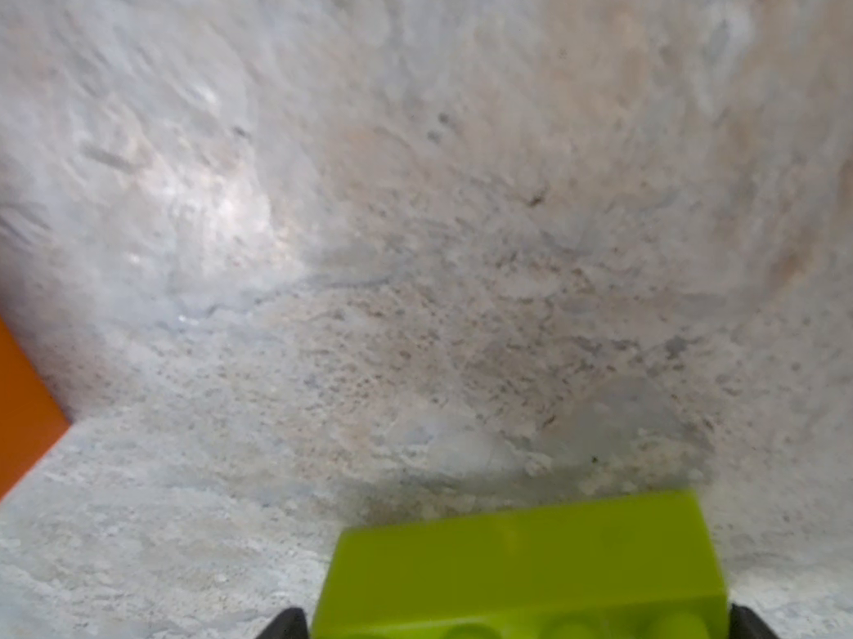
The lime brick located at 528,565 lies roughly 0.016 m from the fingertips.
